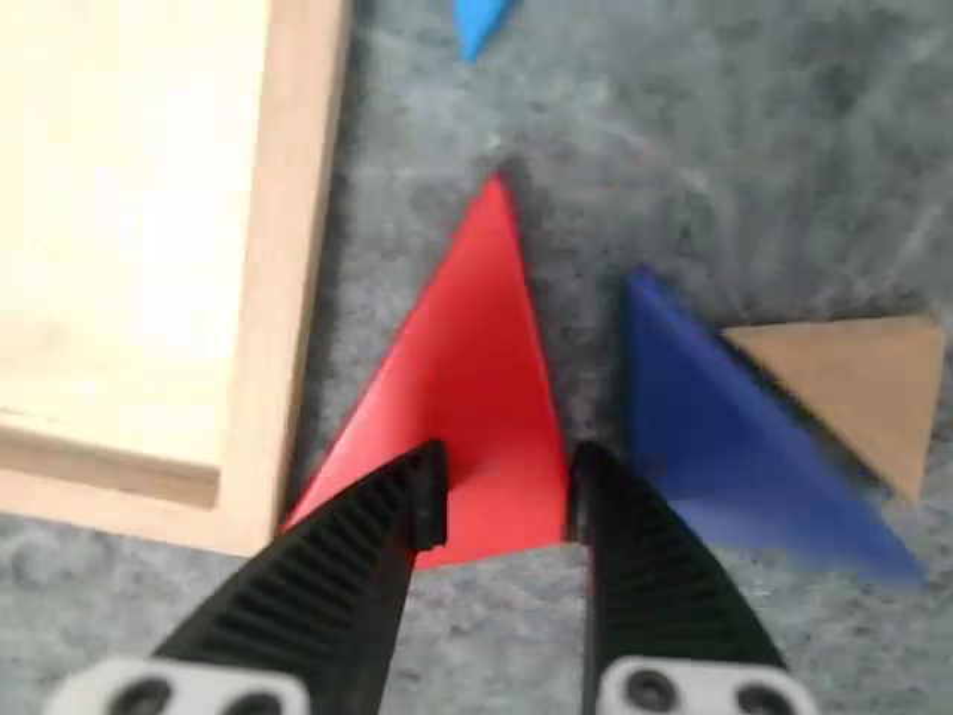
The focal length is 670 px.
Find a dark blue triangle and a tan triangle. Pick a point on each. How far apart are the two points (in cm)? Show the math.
Dark blue triangle: at (730, 446), depth ≈ 10.4 cm
Tan triangle: at (858, 380), depth ≈ 11.3 cm
Offset across the image ≈ 2.6 cm
Depth offset = 11.3 - 10.4 = 0.9 cm
Distance = √(offset across the image² + depth offset²) = √(2.6² + 0.9²) = 2.8 cm
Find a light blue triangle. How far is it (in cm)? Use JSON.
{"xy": [480, 23], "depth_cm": 9.3}
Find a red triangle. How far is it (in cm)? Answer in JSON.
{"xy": [469, 374], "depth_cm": 11.6}
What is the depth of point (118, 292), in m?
0.117
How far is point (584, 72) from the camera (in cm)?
10.3
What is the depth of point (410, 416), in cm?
12.0
